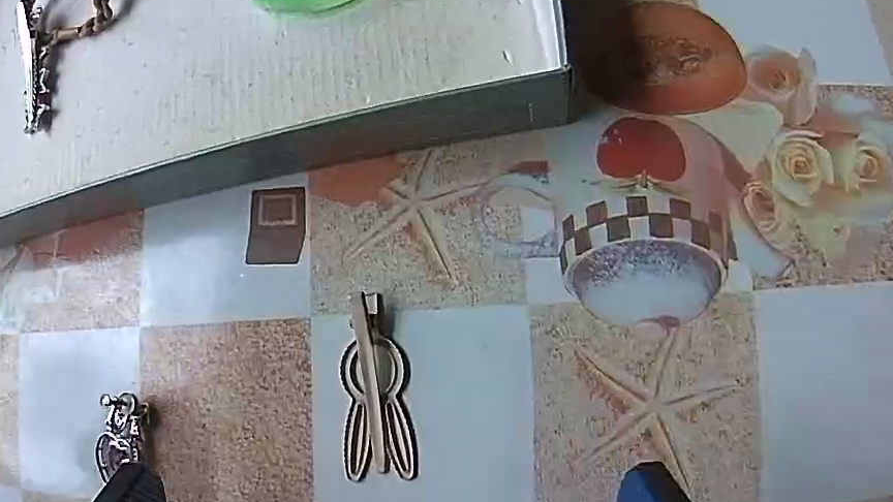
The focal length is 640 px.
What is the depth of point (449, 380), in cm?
18.2
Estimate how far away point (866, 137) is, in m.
0.153
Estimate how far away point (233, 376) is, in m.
0.201
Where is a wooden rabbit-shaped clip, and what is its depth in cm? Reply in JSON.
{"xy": [379, 433], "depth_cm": 18.4}
